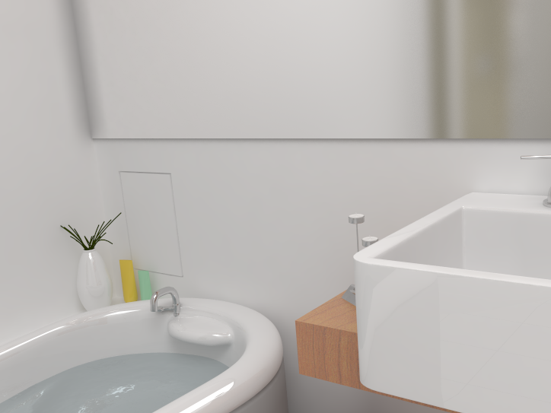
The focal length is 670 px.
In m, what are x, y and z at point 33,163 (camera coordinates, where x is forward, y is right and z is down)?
(2.06, -0.74, -0.13)

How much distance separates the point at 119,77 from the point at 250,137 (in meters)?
0.52

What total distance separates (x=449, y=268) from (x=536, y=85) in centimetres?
57

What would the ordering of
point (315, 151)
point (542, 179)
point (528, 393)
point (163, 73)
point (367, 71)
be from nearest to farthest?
point (528, 393), point (542, 179), point (367, 71), point (315, 151), point (163, 73)

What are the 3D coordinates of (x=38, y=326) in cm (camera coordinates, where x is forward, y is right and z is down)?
(210, -75, 38)

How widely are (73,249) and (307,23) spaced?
3.57 ft

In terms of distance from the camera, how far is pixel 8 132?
199 centimetres

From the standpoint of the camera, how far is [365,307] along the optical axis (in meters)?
1.07

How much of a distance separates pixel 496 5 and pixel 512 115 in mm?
222

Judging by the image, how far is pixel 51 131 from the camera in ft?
6.90

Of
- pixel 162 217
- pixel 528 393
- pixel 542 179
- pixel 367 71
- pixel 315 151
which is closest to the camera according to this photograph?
pixel 528 393

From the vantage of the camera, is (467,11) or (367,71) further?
(367,71)

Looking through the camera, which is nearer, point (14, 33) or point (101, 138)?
point (14, 33)

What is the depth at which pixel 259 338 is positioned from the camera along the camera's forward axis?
1.68 metres

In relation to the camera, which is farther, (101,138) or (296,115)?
(101,138)

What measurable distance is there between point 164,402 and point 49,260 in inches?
27.7

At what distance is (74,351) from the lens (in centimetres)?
192

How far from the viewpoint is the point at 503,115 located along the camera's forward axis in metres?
1.41

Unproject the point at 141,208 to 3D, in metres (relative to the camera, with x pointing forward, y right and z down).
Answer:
(2.17, -0.43, 0.01)

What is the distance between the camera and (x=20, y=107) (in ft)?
6.61

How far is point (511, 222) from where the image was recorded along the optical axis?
1.32 metres

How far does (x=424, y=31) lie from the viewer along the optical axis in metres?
1.48

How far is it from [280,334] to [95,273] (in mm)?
636
